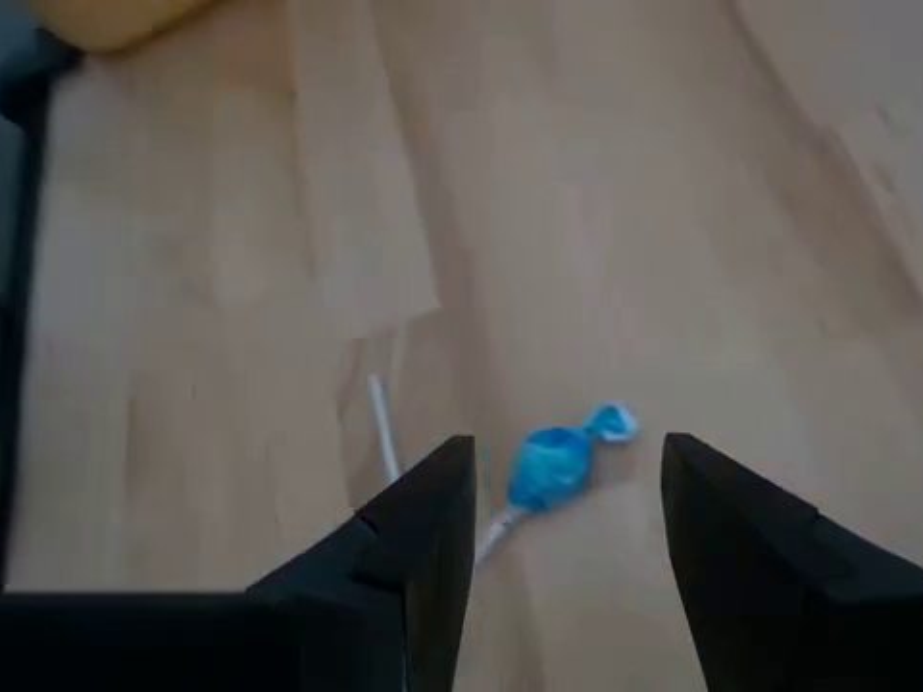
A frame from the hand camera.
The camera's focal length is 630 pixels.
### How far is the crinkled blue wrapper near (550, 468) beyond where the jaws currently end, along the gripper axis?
2.3 inches

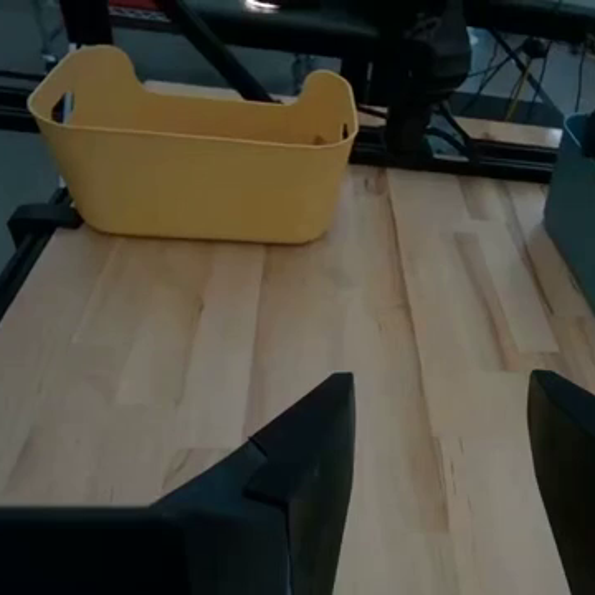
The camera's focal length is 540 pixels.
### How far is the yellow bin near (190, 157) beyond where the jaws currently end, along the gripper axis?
14.3 inches

